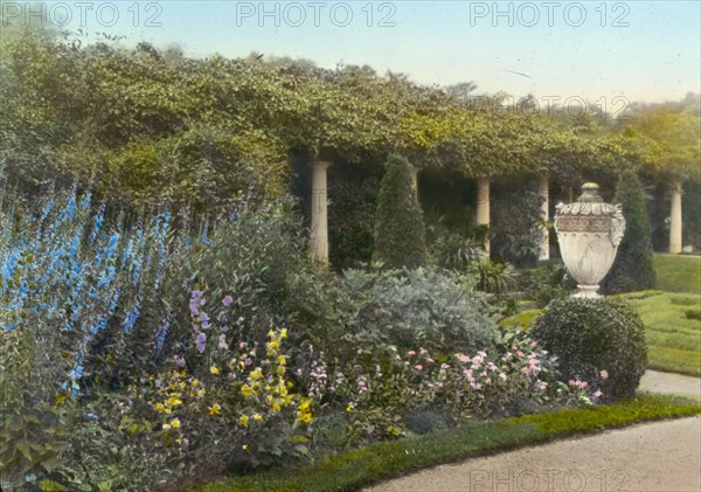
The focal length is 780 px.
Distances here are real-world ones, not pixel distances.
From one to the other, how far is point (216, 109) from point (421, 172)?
1893 mm

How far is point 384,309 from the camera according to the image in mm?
5918

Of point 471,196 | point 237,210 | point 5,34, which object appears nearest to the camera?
point 5,34

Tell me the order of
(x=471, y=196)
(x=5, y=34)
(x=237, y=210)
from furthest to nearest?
(x=471, y=196) > (x=237, y=210) > (x=5, y=34)

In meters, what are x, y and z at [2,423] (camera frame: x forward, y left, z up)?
(3.36, 1.50, -0.77)

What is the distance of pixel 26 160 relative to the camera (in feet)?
14.5

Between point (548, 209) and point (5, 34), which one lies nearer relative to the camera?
point (5, 34)

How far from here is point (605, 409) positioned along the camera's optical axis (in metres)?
5.91

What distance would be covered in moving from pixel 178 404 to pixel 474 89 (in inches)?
129

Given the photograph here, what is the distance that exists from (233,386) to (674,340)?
4.62 metres

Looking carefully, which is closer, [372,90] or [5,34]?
[5,34]

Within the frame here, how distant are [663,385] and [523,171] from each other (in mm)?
2271

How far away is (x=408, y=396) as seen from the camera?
5.46 meters

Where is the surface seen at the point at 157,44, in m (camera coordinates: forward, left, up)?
(4.67, 1.16, 1.21)

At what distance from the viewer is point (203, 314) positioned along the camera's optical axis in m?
4.42

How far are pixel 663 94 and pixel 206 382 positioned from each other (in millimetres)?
4504

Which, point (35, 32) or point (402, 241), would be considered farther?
point (402, 241)

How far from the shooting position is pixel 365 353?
564cm

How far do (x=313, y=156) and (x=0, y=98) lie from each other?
2368 millimetres

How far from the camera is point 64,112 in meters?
4.61

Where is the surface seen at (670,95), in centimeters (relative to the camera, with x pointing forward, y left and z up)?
(655, -269, 127)

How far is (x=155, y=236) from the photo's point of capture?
16.0 feet

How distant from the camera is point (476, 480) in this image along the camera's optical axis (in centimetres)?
450
